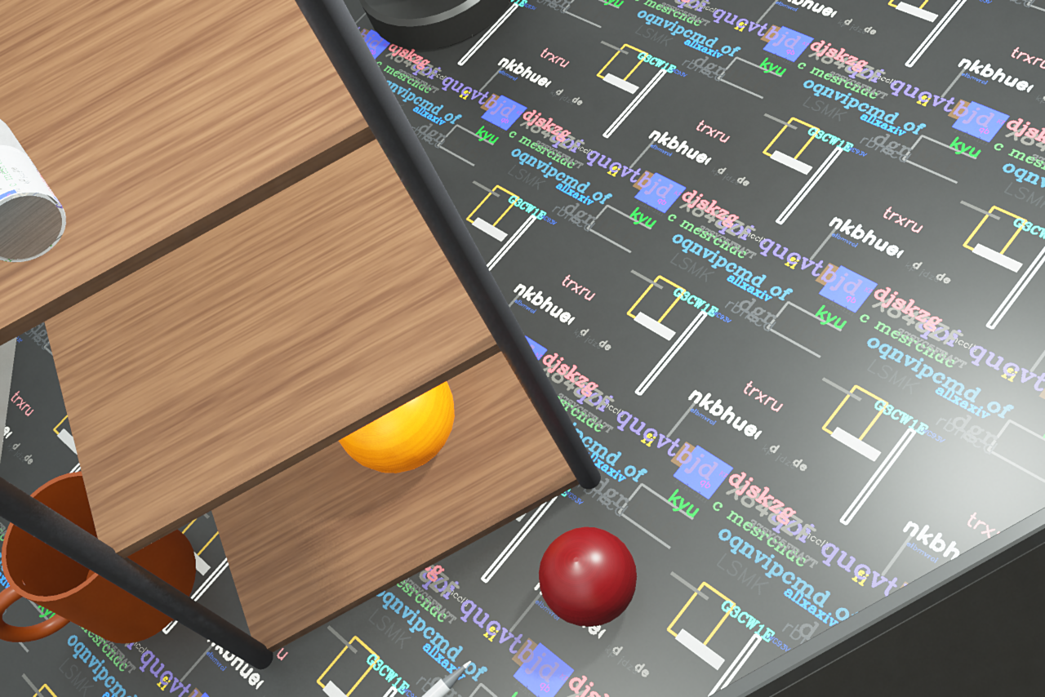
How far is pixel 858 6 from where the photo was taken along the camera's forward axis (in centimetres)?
89.1

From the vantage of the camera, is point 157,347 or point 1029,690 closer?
point 1029,690

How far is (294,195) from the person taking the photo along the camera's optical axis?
70.3 centimetres

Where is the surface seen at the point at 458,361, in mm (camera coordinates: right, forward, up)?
(-32, 614, -7)

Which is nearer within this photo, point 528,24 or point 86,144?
point 86,144

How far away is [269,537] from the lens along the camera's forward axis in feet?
2.610

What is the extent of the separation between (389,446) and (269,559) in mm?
122

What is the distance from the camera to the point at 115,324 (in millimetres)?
691

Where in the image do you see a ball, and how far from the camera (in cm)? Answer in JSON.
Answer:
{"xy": [587, 576], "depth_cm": 67.2}

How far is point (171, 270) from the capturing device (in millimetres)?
700

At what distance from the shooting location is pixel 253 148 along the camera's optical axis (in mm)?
482

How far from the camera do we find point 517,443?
2.557 feet

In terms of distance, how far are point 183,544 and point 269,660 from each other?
10.4cm

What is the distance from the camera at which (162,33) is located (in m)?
0.534

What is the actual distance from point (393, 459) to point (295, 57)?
0.310 meters

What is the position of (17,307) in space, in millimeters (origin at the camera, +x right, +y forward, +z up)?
(-198, 474, 16)

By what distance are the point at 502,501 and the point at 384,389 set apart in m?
0.172
